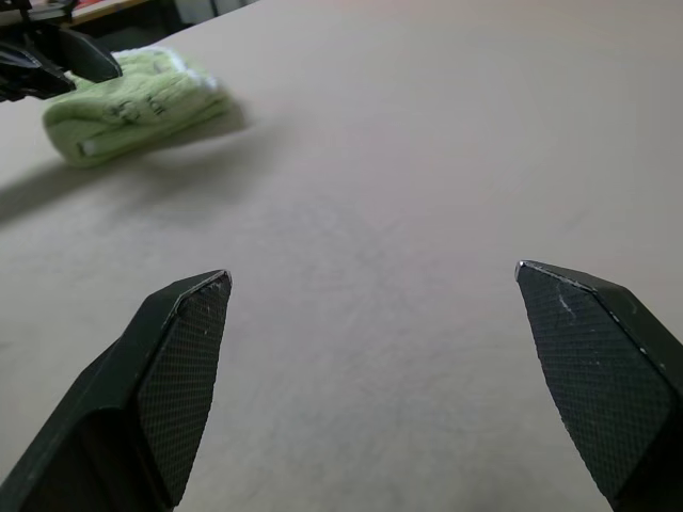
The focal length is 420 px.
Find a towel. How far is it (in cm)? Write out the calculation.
Position in the image: (105, 120)
Edges: (47, 133), (200, 70)
Size in the image = sqrt((200 - 47)**2 + (133 - 70)**2) = 165 px
True size ~ 14.5 cm
Distance from the camera = focal length * true size / size in the image = 420 * 14.5 / 165 = 36.9 cm
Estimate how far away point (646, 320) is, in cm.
6.8
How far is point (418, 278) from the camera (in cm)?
23.0
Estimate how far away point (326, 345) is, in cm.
20.8
